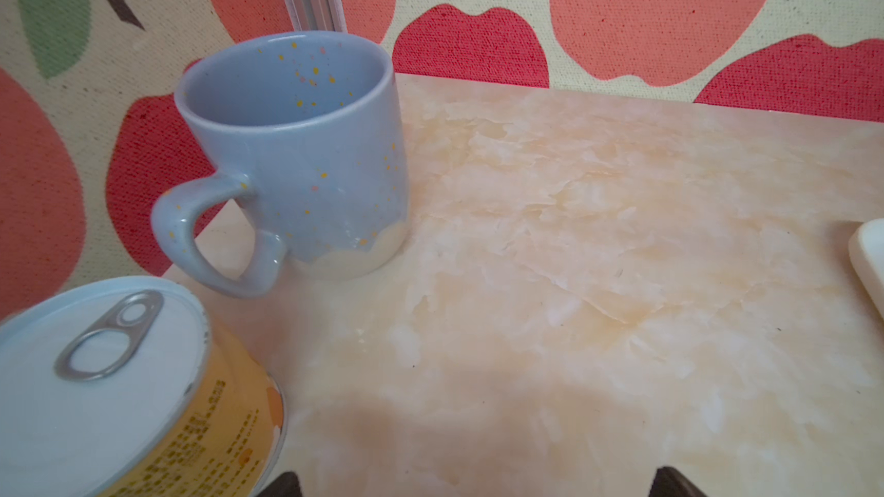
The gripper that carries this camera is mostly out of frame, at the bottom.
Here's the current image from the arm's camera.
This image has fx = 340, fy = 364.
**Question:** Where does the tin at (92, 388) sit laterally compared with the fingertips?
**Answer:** Left by 11.4cm.

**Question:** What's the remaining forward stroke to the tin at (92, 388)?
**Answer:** 1.8cm.

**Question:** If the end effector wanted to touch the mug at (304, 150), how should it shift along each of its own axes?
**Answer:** Left by 6.4cm, up by 7.3cm, forward by 8.0cm.

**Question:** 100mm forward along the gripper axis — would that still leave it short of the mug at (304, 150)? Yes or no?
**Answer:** No.

